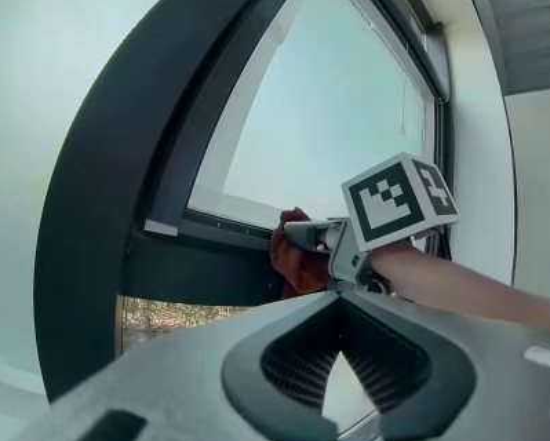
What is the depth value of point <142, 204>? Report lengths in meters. It's about 0.189 m away.
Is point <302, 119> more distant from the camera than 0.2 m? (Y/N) Y
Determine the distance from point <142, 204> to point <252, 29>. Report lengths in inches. Just about 10.1 in.
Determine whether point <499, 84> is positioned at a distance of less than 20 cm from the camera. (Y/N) N
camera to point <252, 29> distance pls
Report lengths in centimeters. Roughly 22.2 cm.
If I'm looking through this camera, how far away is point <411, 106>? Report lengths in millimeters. It's about 630 mm away.
